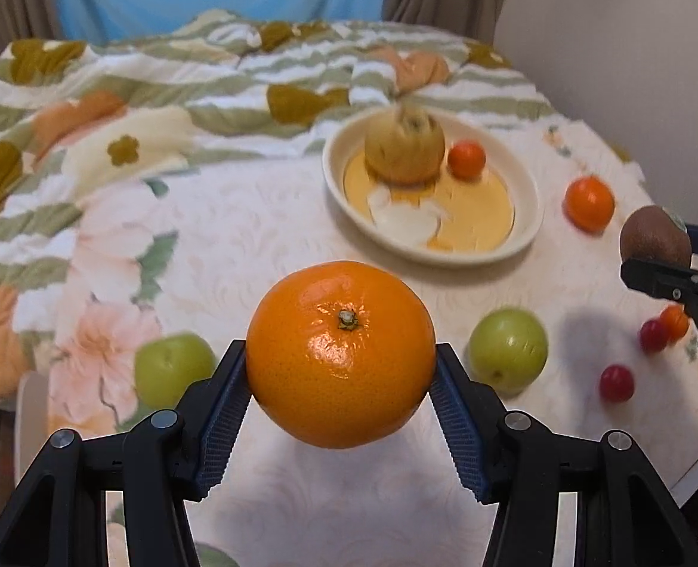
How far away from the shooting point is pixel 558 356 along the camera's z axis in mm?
248

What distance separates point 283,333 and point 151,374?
128mm

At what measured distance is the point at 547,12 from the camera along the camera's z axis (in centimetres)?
83.8

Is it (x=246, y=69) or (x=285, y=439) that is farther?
(x=246, y=69)

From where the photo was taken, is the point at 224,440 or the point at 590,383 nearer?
the point at 224,440

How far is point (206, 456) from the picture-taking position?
0.221 feet

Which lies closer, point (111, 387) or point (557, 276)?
point (111, 387)

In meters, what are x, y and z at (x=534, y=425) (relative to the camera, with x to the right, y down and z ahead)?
(0.042, 0.033, 0.071)

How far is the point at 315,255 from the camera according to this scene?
0.922 ft

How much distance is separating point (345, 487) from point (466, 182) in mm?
285

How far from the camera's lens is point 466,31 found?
122.8 centimetres

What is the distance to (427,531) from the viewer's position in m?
0.18

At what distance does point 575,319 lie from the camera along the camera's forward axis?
268 millimetres

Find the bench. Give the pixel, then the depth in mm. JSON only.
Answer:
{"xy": [345, 547], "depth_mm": 173}

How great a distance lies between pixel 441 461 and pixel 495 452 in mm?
159

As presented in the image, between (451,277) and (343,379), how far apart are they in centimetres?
21.1

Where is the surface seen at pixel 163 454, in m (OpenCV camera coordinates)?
(-0.038, 0.036, 0.063)

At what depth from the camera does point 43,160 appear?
552mm

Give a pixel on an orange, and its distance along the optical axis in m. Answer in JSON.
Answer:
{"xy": [340, 354], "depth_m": 0.090}
